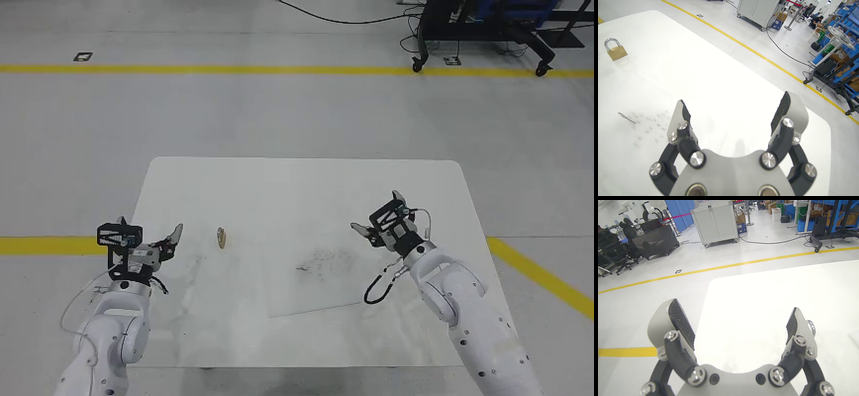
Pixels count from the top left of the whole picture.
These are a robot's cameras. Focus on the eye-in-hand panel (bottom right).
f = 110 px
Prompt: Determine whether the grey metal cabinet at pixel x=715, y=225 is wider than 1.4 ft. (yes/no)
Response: Yes.

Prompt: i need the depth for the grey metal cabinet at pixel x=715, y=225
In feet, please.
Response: 8.4

